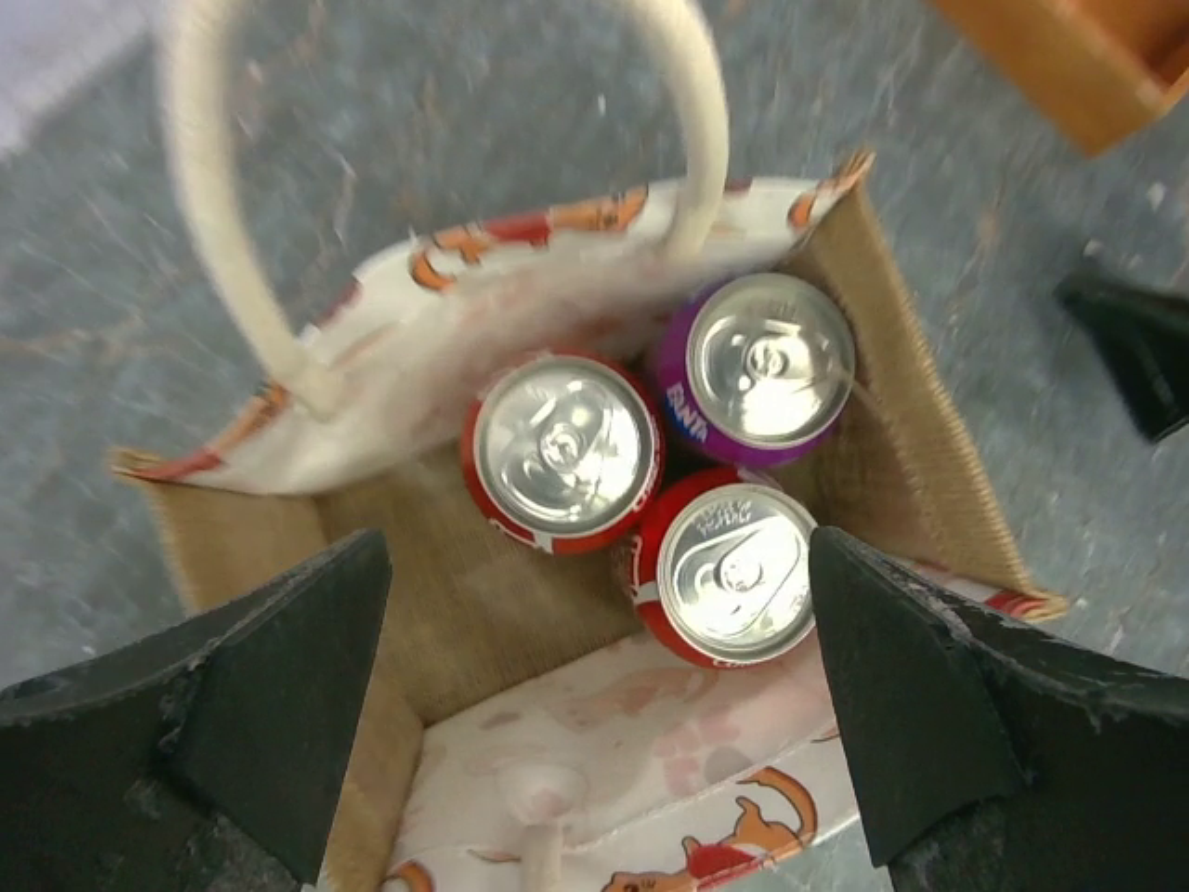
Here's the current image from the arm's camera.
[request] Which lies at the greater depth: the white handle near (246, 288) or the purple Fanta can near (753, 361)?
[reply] the purple Fanta can
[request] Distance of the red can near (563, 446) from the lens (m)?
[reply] approx. 0.217 meters
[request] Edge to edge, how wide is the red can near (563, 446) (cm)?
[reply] approx. 6.1 centimeters
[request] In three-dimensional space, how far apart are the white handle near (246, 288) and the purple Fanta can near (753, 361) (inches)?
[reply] approx. 5.7 inches
